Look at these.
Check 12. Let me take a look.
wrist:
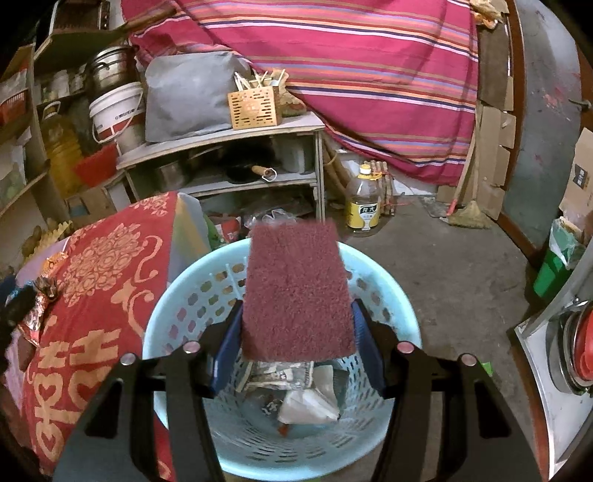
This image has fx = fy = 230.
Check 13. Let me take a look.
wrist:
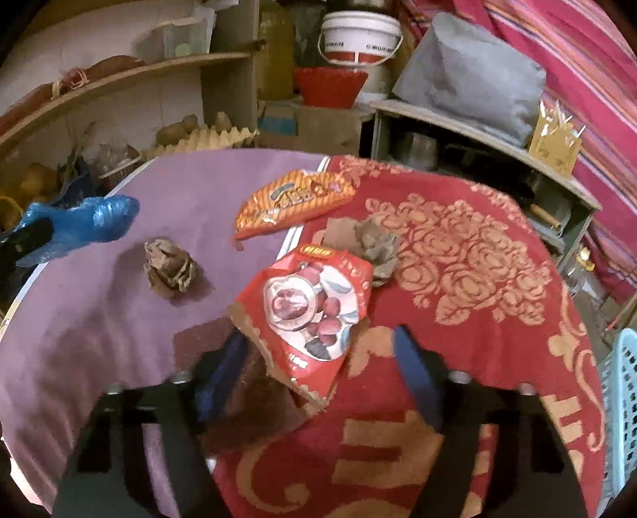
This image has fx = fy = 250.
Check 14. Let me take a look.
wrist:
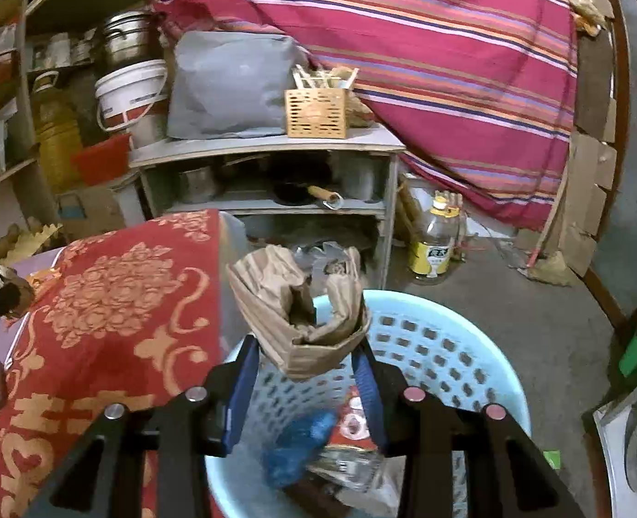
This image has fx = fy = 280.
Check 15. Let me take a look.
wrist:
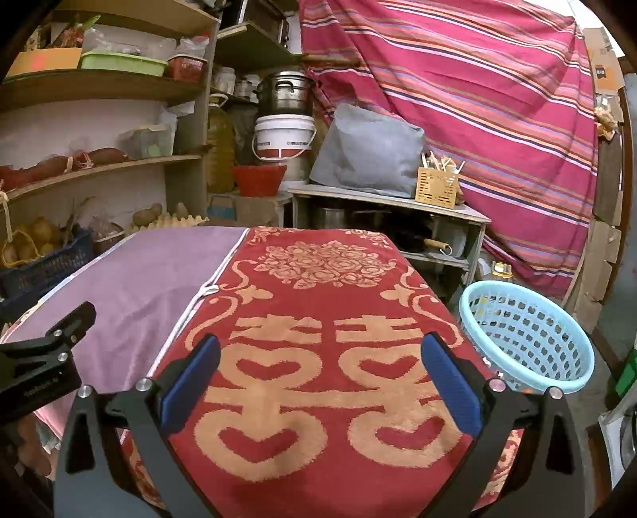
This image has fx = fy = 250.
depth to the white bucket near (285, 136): 99.7 centimetres
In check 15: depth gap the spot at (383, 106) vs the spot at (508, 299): 66.5 centimetres
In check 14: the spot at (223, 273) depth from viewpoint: 34.5 centimetres
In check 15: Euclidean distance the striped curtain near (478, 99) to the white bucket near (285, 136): 98.7 centimetres
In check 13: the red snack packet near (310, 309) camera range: 14.5 centimetres
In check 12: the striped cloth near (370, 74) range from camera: 76.7 centimetres
